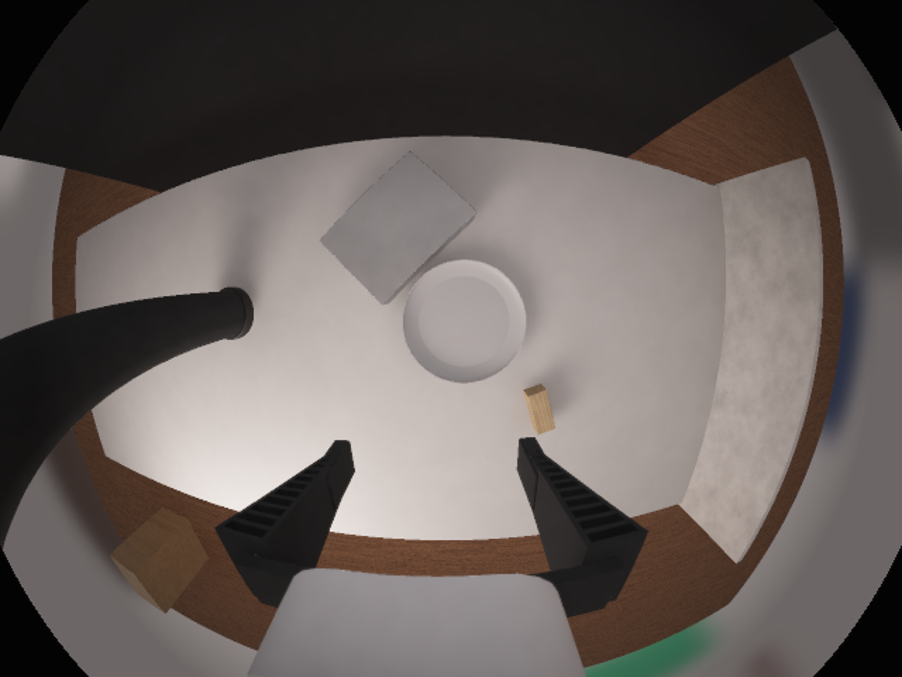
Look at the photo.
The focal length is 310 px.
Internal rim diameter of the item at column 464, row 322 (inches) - 6.9 inches
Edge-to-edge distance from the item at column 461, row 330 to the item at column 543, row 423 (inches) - 2.0 inches
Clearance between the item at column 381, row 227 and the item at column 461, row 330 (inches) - 0.3 inches
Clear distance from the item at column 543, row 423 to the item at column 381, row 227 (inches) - 9.3 inches
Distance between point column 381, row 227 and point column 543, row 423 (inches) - 14.4 inches
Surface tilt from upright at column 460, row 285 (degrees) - 90 deg
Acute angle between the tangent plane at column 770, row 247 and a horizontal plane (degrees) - 90 deg
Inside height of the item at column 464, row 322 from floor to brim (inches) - 0.5 inches
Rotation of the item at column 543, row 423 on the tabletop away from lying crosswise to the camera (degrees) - 72 deg
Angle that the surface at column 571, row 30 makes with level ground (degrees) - 90 deg
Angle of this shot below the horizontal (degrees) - 81 deg
